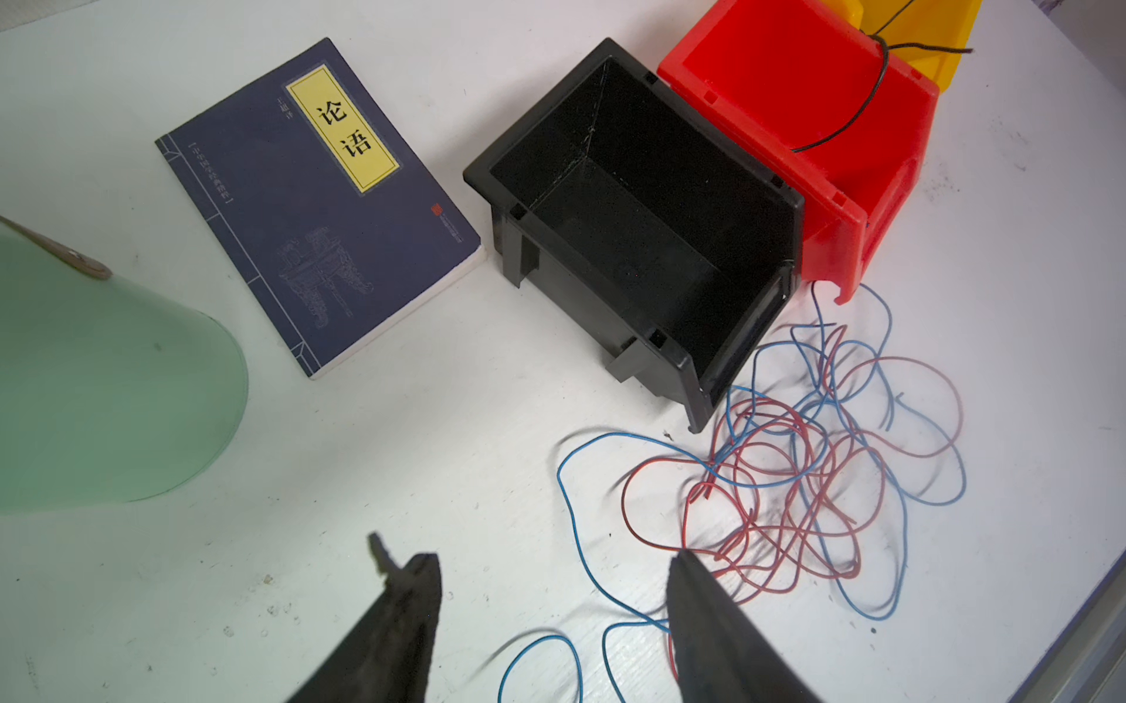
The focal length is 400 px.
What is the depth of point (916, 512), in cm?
26.1
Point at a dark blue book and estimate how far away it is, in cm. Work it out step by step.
Location: (338, 225)
Edges: (247, 85), (400, 317)
Apparent size = sqrt((400 - 247)**2 + (317 - 85)**2) = 278 px
True size ~ 18.5 cm
Distance = focal length * true size / apparent size = 400 * 18.5 / 278 = 26.6 cm
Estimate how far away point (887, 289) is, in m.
0.299
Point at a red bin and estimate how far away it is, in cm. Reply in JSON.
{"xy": [772, 67], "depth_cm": 30.0}
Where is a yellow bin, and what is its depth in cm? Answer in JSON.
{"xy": [936, 23], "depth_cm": 30.8}
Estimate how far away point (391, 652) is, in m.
0.069
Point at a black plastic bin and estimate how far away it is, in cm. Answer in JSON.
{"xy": [643, 218], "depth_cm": 28.6}
